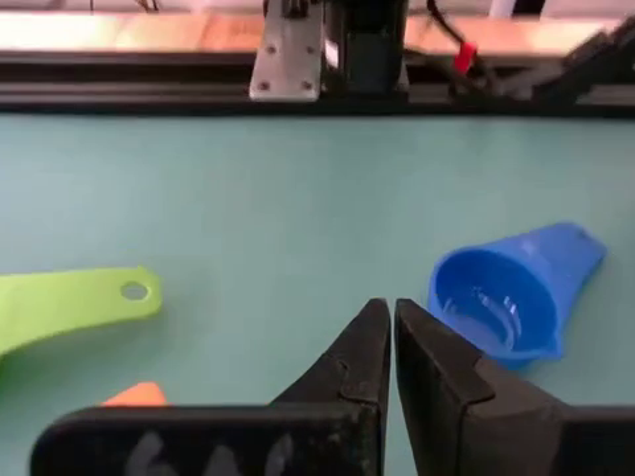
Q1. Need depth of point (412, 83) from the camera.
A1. Around 330 millimeters.

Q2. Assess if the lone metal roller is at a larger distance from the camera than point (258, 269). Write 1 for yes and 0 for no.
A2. I can't see the lone metal roller here.

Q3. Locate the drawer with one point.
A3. I don't see the drawer anywhere in the frame.

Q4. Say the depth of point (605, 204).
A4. Around 259 millimeters.

